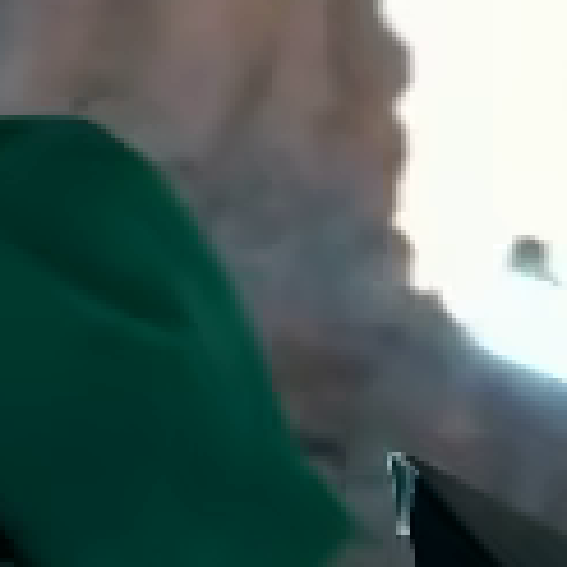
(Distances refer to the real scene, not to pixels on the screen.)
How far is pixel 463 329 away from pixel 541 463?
0.051 meters

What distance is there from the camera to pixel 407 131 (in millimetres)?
388

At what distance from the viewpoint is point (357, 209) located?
15.12 inches

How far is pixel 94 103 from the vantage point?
38.1cm

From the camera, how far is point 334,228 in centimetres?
38.3

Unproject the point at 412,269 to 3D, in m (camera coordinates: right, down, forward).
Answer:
(0.043, -0.005, 0.383)

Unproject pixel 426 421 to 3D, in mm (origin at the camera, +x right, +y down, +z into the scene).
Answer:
(48, 47, 377)

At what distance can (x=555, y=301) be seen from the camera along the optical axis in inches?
15.14

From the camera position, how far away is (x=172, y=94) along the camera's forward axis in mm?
383

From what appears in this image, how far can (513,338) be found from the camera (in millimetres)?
382

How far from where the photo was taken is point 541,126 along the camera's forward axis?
1.282 feet

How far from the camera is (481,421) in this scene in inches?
14.90

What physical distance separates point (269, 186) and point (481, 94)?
0.079m

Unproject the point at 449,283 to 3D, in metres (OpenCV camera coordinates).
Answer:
(0.056, 0.000, 0.383)

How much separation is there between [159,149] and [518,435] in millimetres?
155
